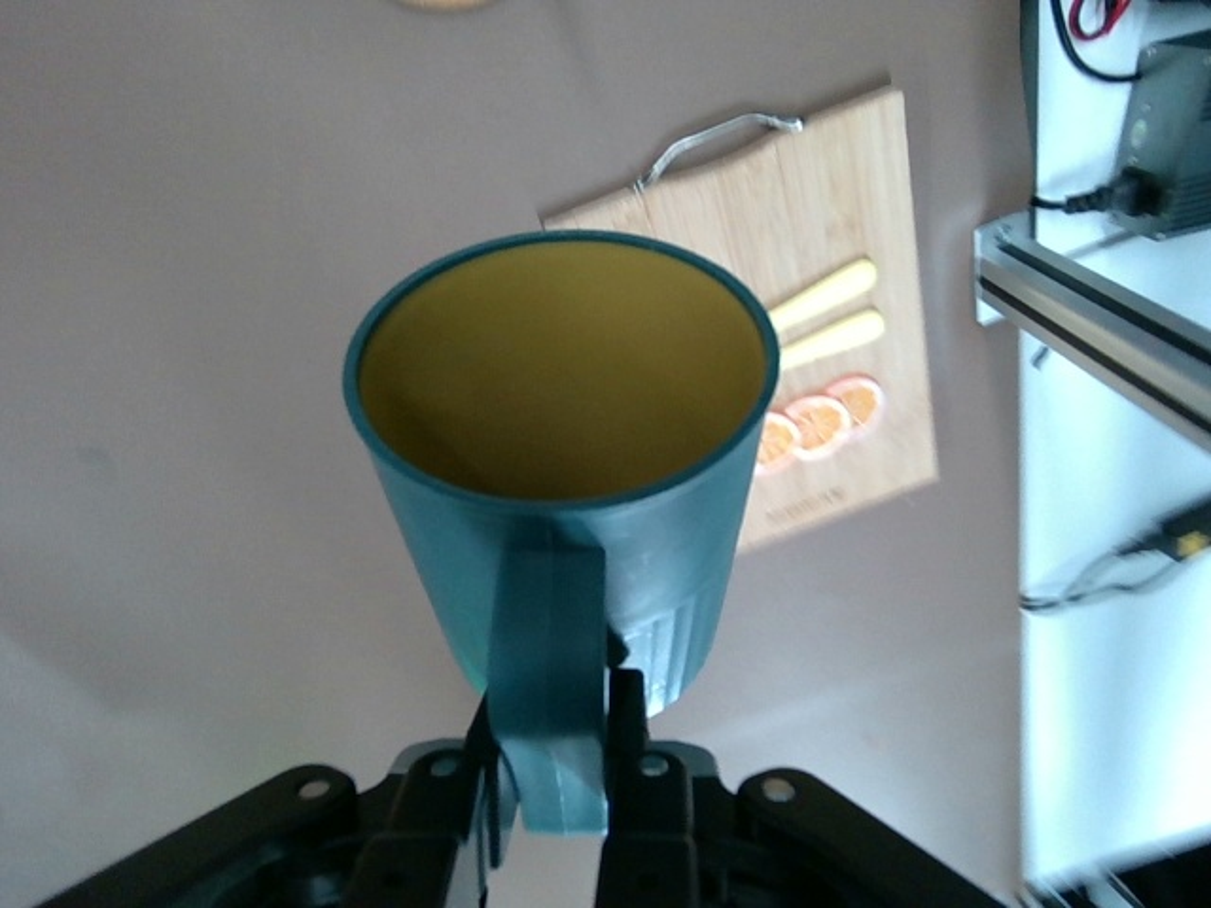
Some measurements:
In real life, the bigger of the handle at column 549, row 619 and the cup is the cup.
Relative to the handle, the cup in camera depth is farther.
Toward the handle, the cup must move in the image in this vertical direction: down.
